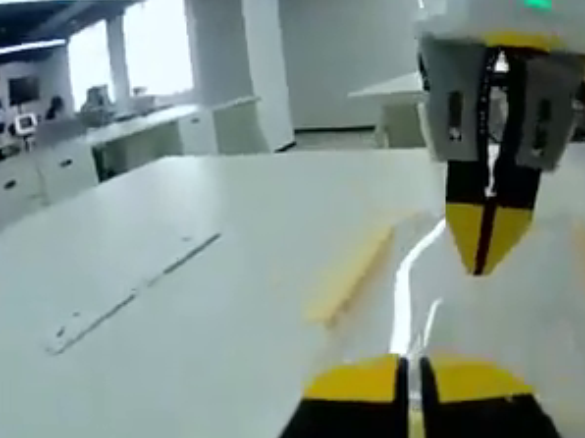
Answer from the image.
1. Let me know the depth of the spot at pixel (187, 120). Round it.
Approximately 298 centimetres
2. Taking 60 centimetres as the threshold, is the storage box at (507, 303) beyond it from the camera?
No
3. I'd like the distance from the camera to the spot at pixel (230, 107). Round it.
Approximately 419 centimetres
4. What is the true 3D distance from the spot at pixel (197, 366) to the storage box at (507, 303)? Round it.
Approximately 25 centimetres
